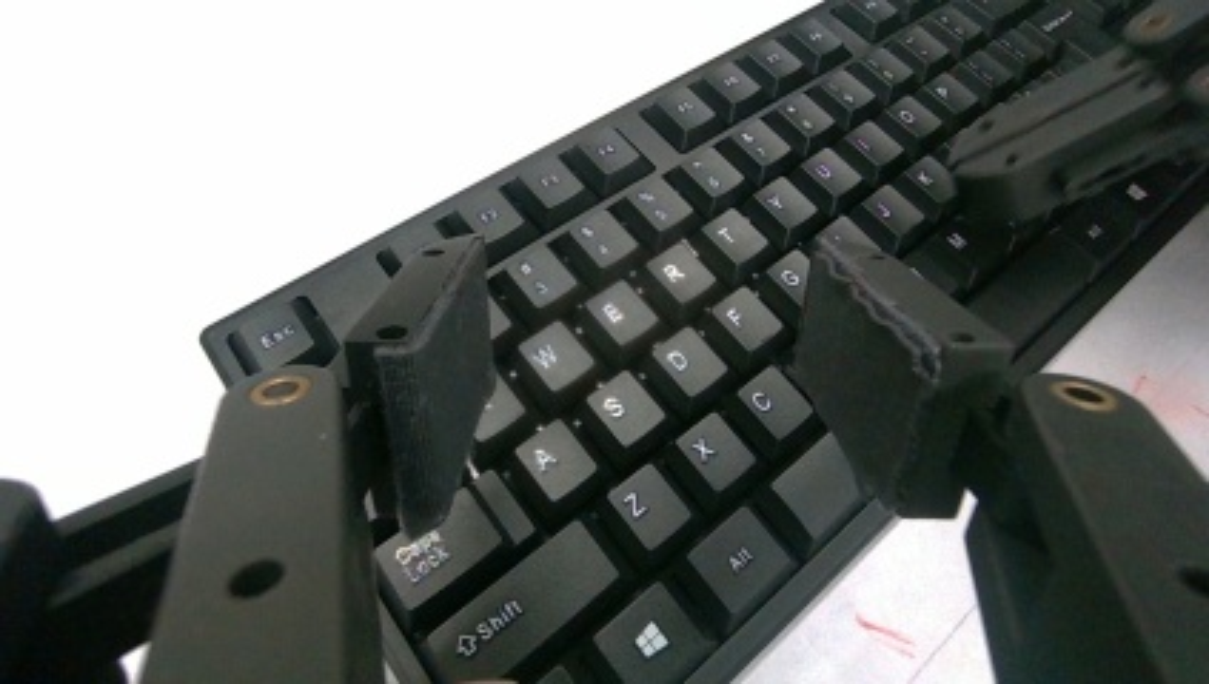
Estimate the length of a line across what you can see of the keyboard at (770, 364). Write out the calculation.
Real size ~ 13.1 cm
Opposite edges: (631, 103), (866, 543)
Size in pixels = sqrt((866 - 631)**2 + (543 - 103)**2) = 499 px
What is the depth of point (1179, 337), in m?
0.181
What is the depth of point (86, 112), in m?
0.185
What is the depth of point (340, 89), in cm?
19.8
